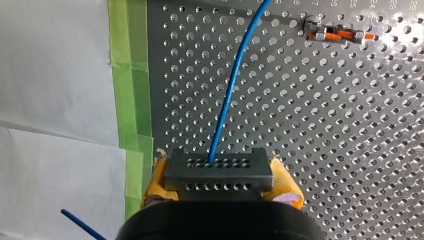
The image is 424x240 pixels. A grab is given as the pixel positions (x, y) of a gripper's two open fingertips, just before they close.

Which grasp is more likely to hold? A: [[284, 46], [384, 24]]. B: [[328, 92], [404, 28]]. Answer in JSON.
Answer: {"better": "A", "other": "misses"}

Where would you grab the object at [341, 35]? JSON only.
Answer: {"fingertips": [[326, 56], [338, 10]]}

